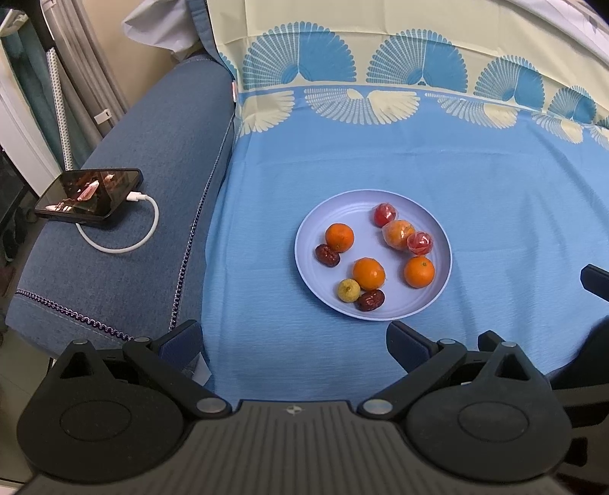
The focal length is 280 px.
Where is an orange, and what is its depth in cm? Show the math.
Position in the image: (369, 273)
Opposite edges: (357, 260), (380, 286)
Span in pixels = √((380 − 357)² + (286 − 260)²) = 35 px
Physical span ≈ 4.0 cm
Depth = focal length × physical span / span in pixels = 280 × 4.0 / 35 = 32.0 cm
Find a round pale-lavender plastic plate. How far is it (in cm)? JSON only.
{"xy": [352, 208], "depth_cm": 39.2}
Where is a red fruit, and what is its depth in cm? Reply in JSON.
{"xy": [385, 212], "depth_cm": 36.3}
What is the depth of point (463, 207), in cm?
38.1
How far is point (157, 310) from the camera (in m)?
0.260
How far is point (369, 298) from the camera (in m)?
0.300
